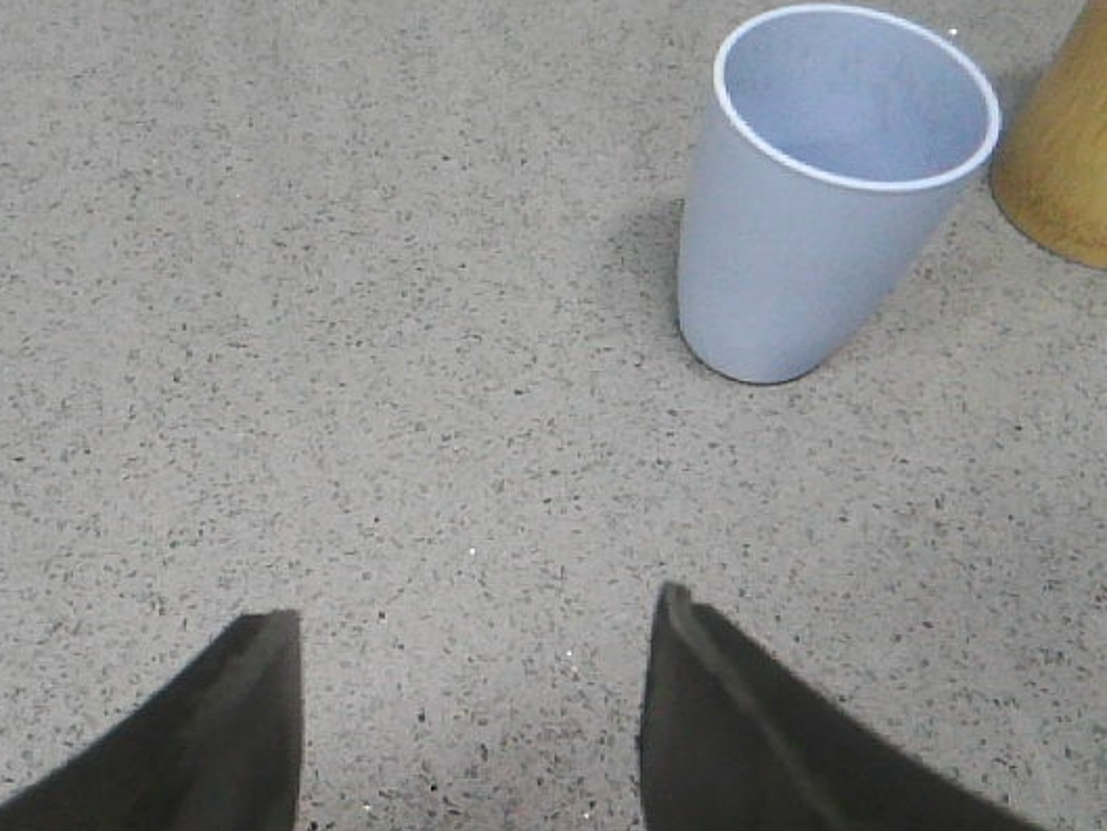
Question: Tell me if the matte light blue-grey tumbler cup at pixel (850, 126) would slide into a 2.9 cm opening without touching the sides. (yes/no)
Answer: no

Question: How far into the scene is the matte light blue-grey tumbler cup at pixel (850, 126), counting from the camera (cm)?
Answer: ~33.3 cm

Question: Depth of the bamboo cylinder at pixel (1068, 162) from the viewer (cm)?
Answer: ~37.9 cm

